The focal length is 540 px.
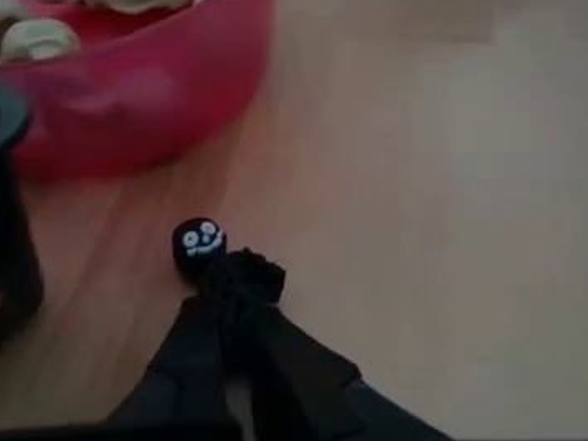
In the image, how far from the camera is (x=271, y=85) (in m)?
0.16

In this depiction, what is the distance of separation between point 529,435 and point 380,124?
0.08 m

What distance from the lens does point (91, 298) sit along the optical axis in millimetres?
115

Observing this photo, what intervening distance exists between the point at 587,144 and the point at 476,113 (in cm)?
2.7

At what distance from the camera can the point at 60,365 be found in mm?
105

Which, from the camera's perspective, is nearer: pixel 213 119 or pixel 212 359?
pixel 212 359

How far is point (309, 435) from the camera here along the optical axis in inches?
2.61

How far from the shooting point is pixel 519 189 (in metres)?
0.14

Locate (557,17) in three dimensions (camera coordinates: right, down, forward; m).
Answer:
(0.078, -0.061, 0.175)

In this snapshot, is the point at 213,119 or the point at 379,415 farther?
the point at 213,119

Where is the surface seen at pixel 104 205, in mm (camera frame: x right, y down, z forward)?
(-48, -4, 131)

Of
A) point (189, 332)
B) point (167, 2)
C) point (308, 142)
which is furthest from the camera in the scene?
point (167, 2)

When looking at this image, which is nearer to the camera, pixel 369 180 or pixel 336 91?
pixel 369 180

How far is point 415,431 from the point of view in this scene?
64 millimetres

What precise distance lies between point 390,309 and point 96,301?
6.4 centimetres

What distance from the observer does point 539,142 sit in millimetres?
144

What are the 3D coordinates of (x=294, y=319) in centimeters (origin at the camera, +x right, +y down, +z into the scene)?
(0.0, 2.1, 11.3)

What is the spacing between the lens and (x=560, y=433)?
10.1cm

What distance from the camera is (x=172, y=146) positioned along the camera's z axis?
14.0cm

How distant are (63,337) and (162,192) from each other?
4.4 centimetres

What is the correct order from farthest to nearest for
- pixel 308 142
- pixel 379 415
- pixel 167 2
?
pixel 167 2
pixel 308 142
pixel 379 415

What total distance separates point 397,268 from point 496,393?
31 mm

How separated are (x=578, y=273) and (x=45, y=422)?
0.375 feet
